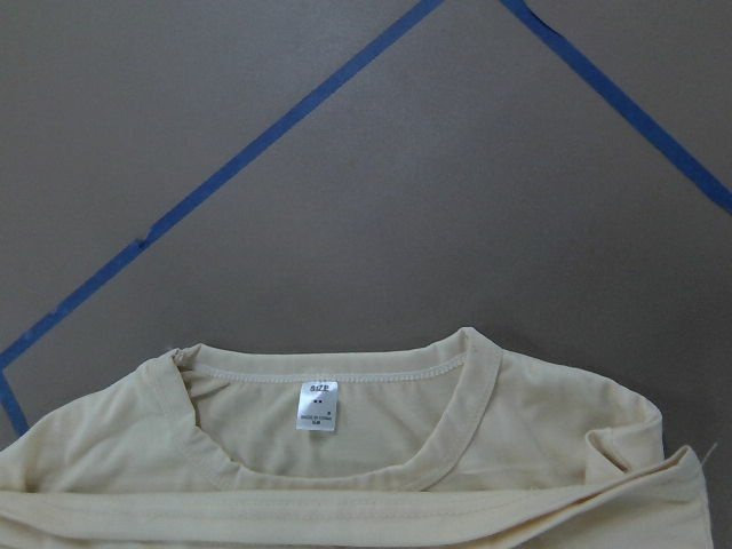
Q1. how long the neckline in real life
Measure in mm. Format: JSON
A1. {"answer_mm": 176}

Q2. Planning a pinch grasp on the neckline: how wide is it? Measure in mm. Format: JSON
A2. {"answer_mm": 71}

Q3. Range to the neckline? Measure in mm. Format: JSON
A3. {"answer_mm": 273}

